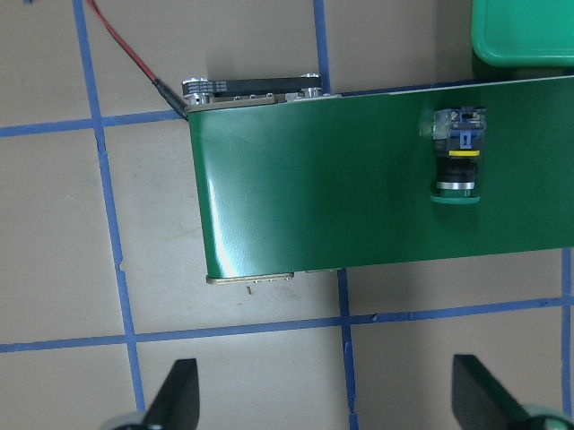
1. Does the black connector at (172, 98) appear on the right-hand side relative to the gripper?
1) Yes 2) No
2)
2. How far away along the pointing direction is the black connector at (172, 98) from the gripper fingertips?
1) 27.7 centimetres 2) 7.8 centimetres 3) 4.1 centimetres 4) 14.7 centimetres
1)
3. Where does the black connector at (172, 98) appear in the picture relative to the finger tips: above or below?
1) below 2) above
2)
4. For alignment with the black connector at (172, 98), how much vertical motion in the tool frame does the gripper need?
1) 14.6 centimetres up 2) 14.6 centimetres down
1)
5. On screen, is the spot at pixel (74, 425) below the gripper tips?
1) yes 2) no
1)
